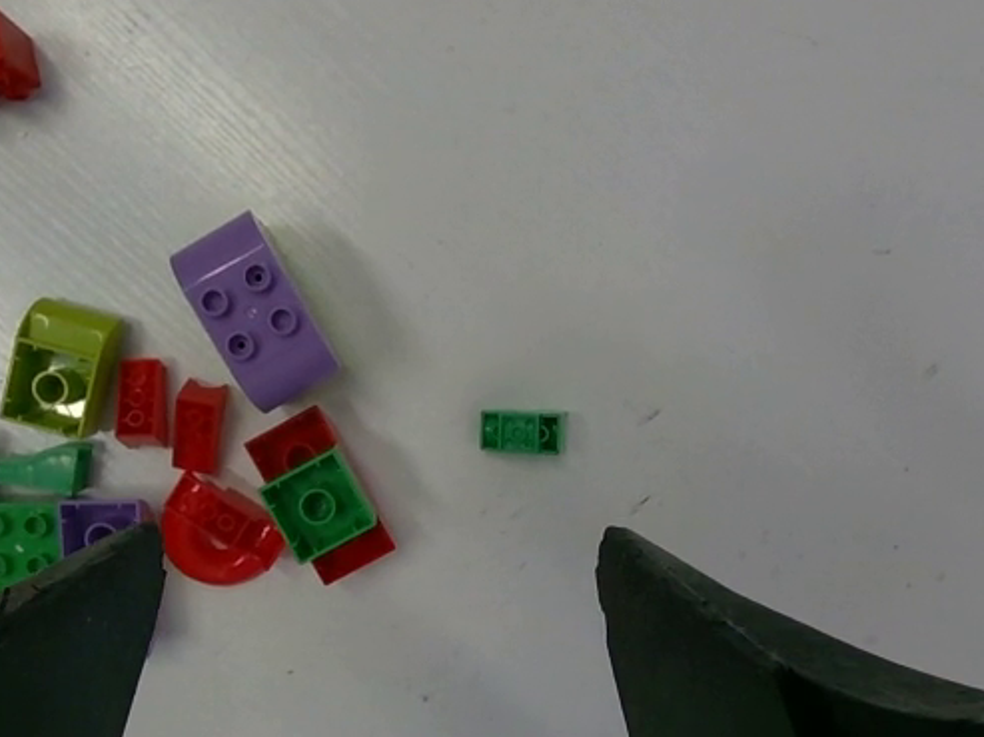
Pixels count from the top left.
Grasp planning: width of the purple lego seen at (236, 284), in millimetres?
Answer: 32
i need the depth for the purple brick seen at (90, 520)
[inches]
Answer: 11.8
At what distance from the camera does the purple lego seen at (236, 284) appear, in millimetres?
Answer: 253
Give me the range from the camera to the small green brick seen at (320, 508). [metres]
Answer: 0.288
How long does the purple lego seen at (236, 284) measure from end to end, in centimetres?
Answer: 6.0
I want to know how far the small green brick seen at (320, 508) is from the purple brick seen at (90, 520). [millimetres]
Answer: 91
